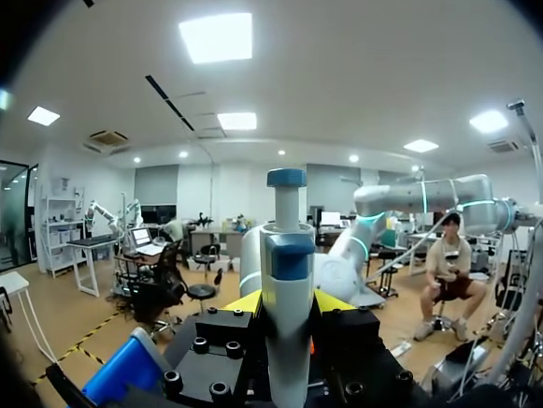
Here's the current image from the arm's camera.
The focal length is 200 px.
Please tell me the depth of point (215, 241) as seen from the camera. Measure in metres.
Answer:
4.019
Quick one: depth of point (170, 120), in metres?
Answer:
2.729
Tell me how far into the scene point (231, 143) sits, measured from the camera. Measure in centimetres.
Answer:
386.0
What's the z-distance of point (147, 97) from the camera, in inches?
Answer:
75.5
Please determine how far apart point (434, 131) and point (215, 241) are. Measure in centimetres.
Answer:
480.9
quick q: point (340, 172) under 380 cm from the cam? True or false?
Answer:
False.
